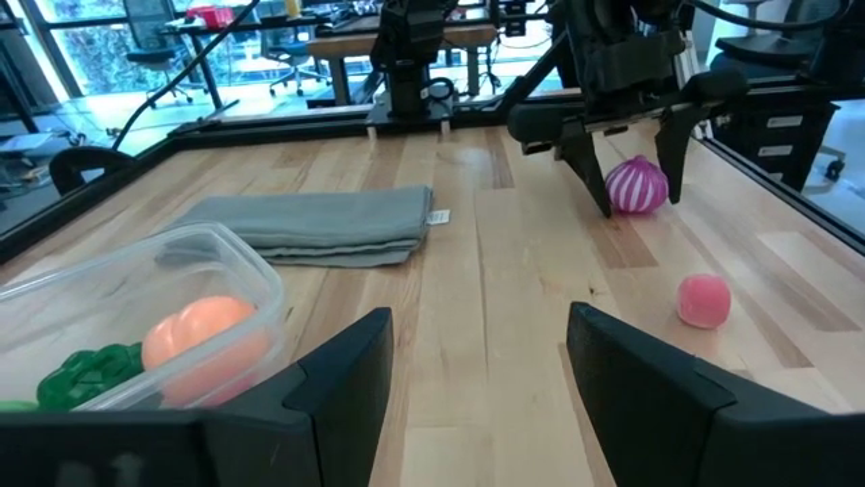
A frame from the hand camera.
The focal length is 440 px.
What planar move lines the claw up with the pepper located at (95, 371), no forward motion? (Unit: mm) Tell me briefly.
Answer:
Approximately 173 mm to the left and 70 mm down.
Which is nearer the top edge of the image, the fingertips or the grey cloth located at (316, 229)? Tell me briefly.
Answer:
The grey cloth located at (316, 229) is closer to the top edge than the fingertips.
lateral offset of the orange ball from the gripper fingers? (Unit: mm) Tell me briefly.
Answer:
From here, 115 mm to the left.
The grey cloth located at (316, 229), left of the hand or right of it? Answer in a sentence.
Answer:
That's left.
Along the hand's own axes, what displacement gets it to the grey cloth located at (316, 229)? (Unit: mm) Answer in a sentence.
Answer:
In the end effector's own frame, reaching the grey cloth located at (316, 229) takes a move of 119 mm to the left, 62 mm down and 278 mm forward.
